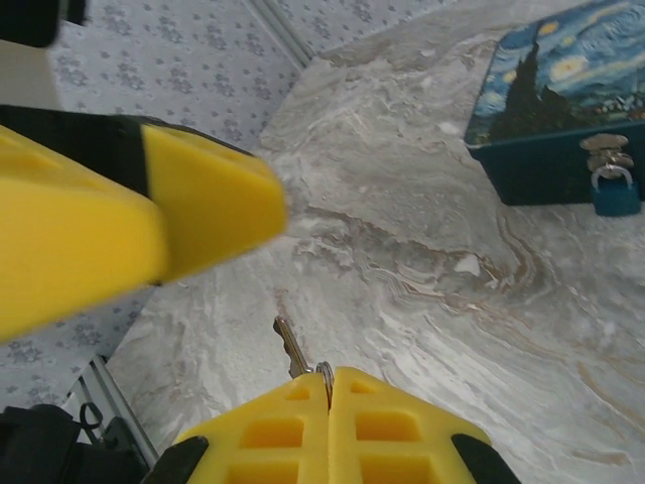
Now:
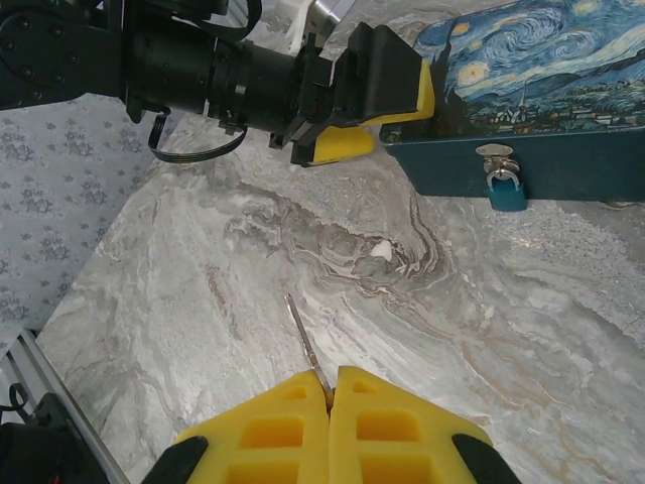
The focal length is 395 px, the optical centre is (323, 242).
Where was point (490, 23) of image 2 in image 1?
[584, 18]
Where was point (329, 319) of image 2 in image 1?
[411, 339]
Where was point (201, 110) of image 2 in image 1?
moved
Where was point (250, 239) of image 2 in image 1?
[320, 260]
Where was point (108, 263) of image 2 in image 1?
[176, 290]
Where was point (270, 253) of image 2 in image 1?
[342, 274]
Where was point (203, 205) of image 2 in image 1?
hidden
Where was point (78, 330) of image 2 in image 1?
[146, 355]
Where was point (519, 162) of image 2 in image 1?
[633, 157]
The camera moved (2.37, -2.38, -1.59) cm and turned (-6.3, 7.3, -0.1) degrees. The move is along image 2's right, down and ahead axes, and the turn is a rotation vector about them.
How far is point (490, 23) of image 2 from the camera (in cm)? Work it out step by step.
Same point in image 1: (584, 18)
Lens distortion: small
With the camera's turn undone = (584, 18) rotated by (6.3, -7.3, 0.1) degrees = (532, -23)
Disparity in y = -23 - 23 = -46 px
Pixels from centre = -23 - 242 = -265 px
Depth = (focal length · move down - pixels from centre · move ahead) / disparity = (395 · (-2.38) - (-265) · (-1.59)) / (-46) = (-940.1 - 421.35) / (-46) = -1361.45 / (-46) = 29.6 cm
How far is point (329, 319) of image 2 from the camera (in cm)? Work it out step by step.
Same point in image 1: (411, 339)
Lens distortion: small
With the camera's turn undone = (411, 339) rotated by (6.3, -7.3, 0.1) degrees = (358, 293)
Disparity in x = 358 - 329 = 29 px
Pixels from centre = 358 - 323 = 35 px
Depth = (focal length · move right - pixels from centre · move ahead) / disparity = (395 · 2.37 - 35 · (-1.59)) / 29 = (936.15 - (-55.65)) / 29 = 991.8 / 29 = 34.2 cm
